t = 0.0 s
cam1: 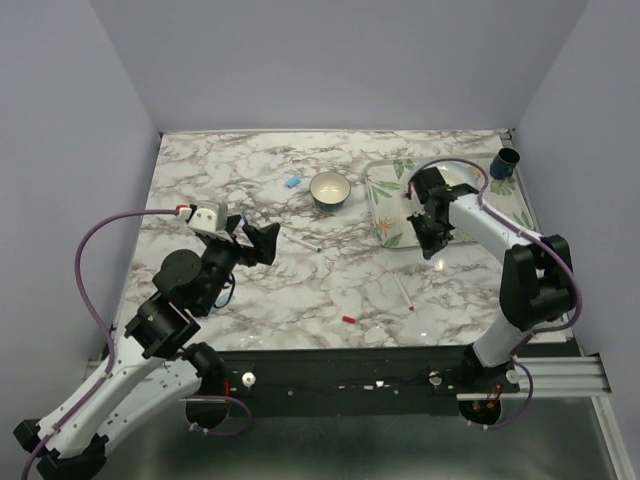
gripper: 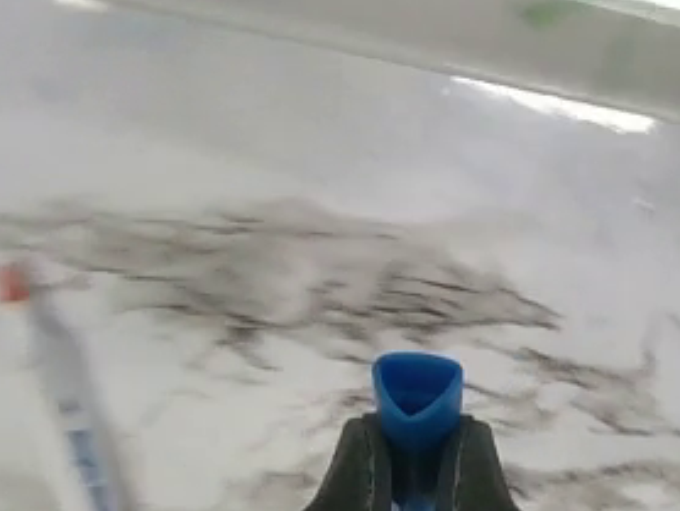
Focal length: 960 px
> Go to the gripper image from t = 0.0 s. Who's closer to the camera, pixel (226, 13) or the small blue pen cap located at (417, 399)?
small blue pen cap located at (417, 399)
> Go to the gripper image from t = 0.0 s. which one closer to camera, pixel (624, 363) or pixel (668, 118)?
pixel (668, 118)
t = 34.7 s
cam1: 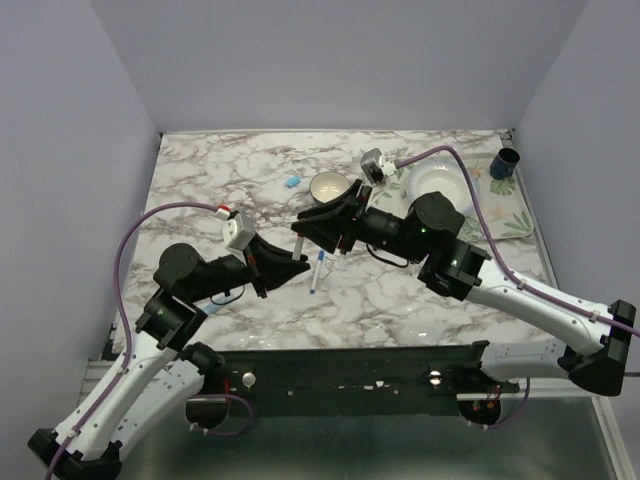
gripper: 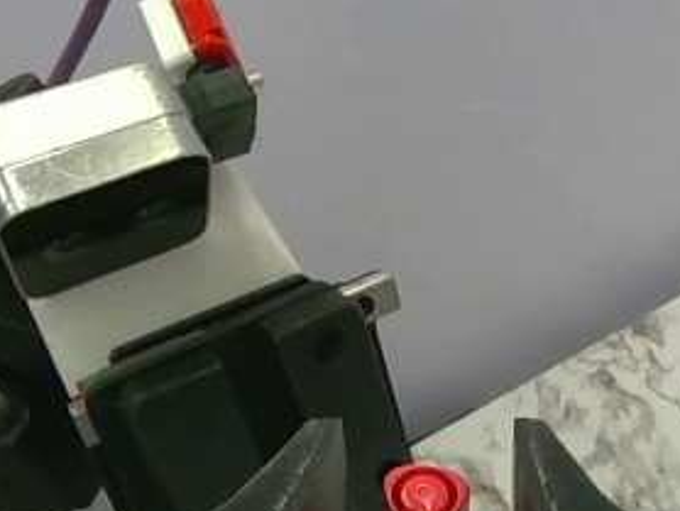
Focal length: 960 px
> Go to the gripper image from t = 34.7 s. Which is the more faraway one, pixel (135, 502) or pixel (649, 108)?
pixel (649, 108)
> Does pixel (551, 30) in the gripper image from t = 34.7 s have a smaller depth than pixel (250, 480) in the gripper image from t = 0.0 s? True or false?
False
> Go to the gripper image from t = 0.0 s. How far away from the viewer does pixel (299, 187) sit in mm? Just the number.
189
